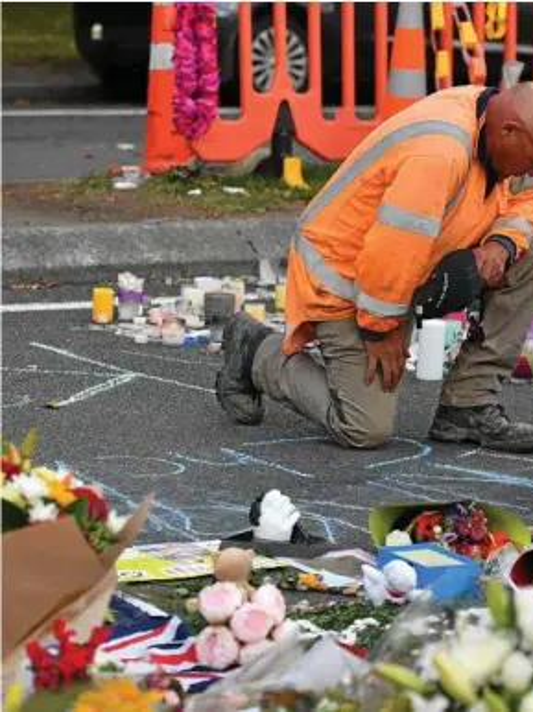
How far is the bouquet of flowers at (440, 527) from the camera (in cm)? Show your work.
Edges: (395, 520), (509, 541)
True size ~ 27.5 cm
Size in pixels = sqrt((509 - 395)**2 + (541 - 520)**2) = 116 px
Focal length ~ 4470 px
Distance = focal length * true size / size in pixels = 4470 * 27.5 / 116 = 1059.7 cm
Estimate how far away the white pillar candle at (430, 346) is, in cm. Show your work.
Edges: (432, 319), (429, 381)
True size ~ 21.0 cm
Size in pixels = sqrt((432 - 429)**2 + (381 - 319)**2) = 62 px
Distance = focal length * true size / size in pixels = 4470 * 21.0 / 62 = 1514.0 cm
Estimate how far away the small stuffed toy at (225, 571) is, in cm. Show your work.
Edges: (250, 548), (205, 621)
True size ~ 18.1 cm
Size in pixels = sqrt((250 - 205)**2 + (621 - 548)**2) = 86 px
Distance = focal length * true size / size in pixels = 4470 * 18.1 / 86 = 940.8 cm
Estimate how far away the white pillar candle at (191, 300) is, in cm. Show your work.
Edges: (193, 285), (193, 315)
True size ~ 11.2 cm
Size in pixels = 315 - 285 = 30 px
Distance = focal length * true size / size in pixels = 4470 * 11.2 / 30 = 1668.8 cm
